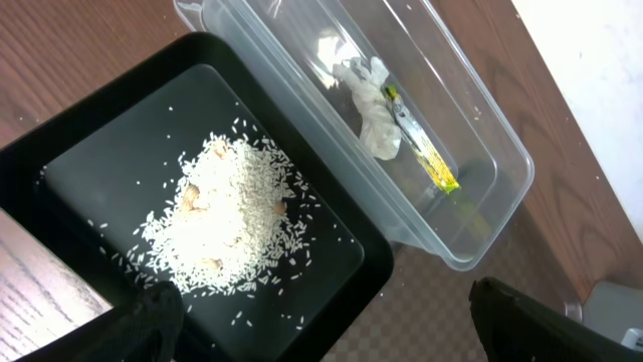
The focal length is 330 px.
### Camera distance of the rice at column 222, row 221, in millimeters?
287 mm from the camera.

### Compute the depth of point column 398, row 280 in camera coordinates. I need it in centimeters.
35.5 cm.

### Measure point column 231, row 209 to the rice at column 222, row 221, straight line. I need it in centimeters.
Just about 1.3 cm.

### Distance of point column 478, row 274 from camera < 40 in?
Yep

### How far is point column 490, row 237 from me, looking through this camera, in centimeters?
27.0 cm, roughly.

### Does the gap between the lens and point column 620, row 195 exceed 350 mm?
Yep

